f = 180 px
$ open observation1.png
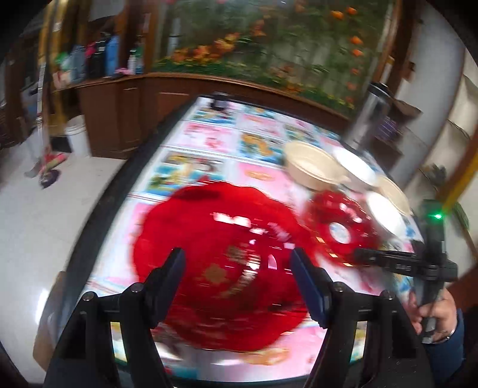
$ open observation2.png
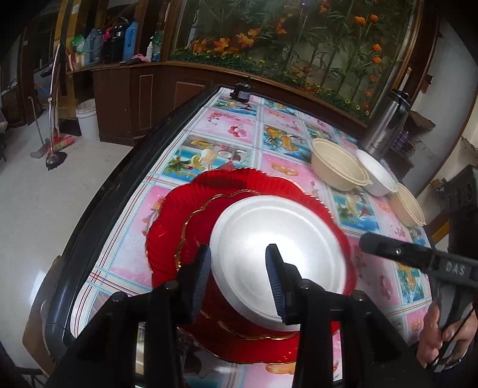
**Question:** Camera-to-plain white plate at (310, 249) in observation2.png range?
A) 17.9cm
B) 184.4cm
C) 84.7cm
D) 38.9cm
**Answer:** A

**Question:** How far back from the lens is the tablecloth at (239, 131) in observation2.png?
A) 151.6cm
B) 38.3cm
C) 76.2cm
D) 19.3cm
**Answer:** B

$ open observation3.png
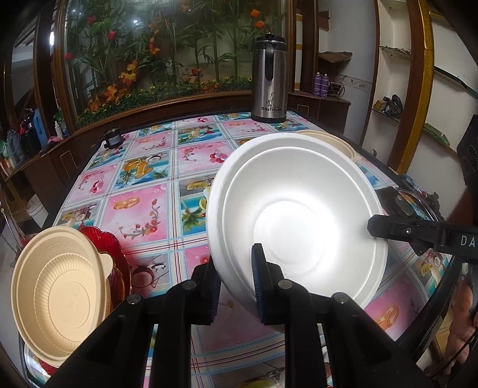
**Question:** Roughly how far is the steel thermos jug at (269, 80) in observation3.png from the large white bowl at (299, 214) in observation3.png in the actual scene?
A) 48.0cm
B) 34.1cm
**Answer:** A

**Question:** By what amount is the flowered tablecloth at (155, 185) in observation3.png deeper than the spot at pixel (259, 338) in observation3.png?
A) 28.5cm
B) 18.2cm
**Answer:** B

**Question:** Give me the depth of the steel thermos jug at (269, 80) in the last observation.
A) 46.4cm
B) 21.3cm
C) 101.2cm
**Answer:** A

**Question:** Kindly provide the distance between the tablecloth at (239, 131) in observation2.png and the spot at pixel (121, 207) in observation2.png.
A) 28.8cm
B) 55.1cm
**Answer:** A

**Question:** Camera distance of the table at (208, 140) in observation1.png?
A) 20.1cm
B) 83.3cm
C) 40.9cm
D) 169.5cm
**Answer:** C

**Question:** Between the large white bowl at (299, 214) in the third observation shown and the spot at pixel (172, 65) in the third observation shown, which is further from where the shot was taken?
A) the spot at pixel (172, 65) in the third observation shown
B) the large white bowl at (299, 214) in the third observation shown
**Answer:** A

